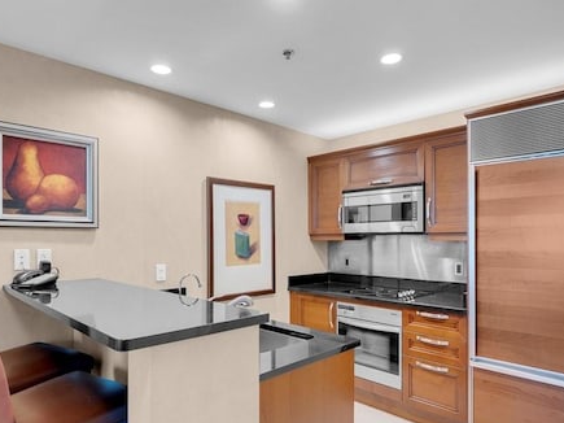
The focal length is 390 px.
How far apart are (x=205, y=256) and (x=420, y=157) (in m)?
1.96

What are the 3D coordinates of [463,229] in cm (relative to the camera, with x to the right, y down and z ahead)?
(139, 14, 303)

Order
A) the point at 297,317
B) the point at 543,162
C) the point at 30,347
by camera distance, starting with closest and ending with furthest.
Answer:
the point at 30,347, the point at 543,162, the point at 297,317

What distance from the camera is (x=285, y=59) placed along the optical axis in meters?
2.51

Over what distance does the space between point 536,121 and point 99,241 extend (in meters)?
2.84

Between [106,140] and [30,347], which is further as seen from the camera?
[106,140]

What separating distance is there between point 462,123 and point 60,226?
3188 mm

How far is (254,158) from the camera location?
3.66 metres

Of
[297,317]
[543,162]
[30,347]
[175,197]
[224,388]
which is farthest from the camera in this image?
[297,317]

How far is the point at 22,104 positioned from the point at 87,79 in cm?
45

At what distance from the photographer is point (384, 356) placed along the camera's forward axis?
10.2 ft

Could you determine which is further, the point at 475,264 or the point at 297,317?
the point at 297,317

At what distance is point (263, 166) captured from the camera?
3732 millimetres

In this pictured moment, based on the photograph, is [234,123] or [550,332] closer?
[550,332]

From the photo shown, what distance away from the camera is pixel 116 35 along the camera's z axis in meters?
2.21

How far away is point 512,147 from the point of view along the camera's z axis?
2.47 metres

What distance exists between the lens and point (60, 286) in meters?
2.10

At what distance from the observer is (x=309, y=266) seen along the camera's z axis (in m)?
4.12

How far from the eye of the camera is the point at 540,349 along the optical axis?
2293 mm

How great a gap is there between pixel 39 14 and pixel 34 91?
0.53 m

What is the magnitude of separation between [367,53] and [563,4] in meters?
0.96

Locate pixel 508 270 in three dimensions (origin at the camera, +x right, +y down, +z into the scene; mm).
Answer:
(1403, 371, 2429)

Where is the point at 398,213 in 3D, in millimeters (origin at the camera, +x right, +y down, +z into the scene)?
(1004, 25, 3392)
